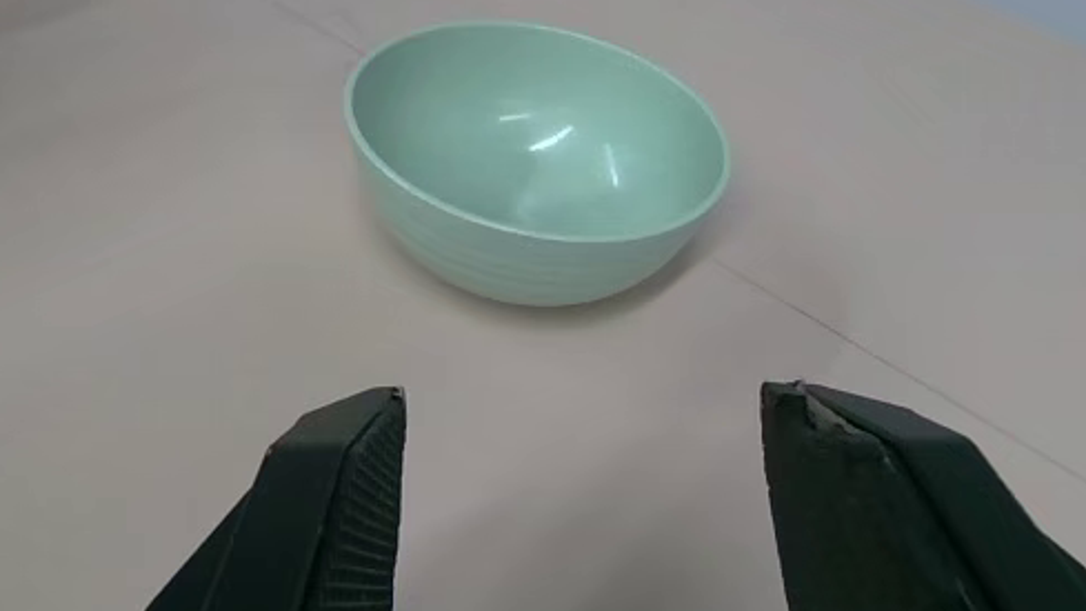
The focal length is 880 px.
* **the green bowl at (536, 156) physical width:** 125 mm
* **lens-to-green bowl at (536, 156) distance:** 344 mm
